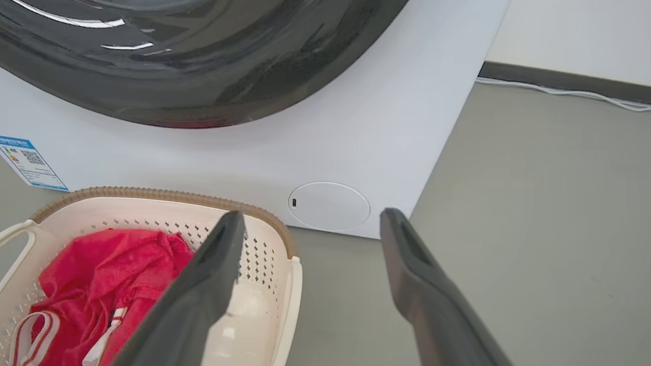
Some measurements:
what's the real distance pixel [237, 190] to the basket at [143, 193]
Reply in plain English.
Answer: Measured in 3D, the distance from pixel [237, 190] to the basket at [143, 193] is 113 millimetres.
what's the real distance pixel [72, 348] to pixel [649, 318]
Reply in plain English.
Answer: Measured in 3D, the distance from pixel [72, 348] to pixel [649, 318] is 737 millimetres.
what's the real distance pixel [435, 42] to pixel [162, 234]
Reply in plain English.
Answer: Measured in 3D, the distance from pixel [435, 42] to pixel [162, 234] is 364 millimetres.
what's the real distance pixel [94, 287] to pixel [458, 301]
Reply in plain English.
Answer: Measured in 3D, the distance from pixel [94, 287] to pixel [458, 301] is 402 millimetres.
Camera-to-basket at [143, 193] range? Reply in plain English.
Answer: Looking through the camera, the basket at [143, 193] is about 369 millimetres away.
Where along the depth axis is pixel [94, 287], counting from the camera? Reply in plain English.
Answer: Pixel [94, 287] is at a depth of 349 millimetres.
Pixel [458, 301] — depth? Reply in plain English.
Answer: From where the picture was taken, pixel [458, 301] is about 74 millimetres away.
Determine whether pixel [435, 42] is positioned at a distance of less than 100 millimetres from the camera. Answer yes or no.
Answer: No.
